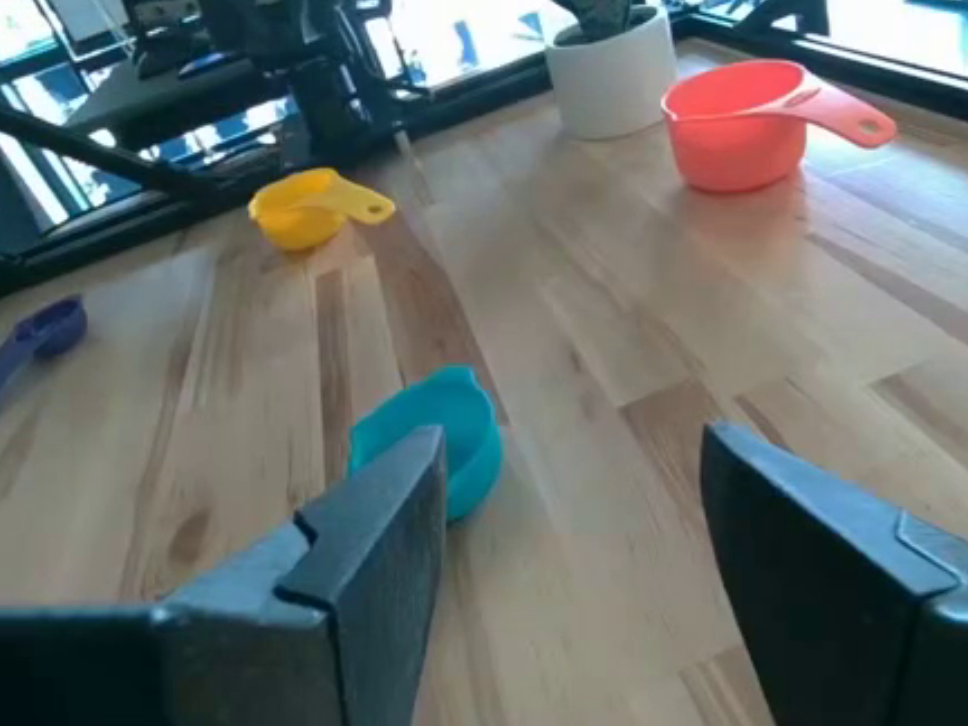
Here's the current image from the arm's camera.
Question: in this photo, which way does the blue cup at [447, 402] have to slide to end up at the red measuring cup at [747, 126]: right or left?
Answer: right

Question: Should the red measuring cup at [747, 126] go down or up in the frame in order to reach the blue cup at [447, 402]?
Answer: down

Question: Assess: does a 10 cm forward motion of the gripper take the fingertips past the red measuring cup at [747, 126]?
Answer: no

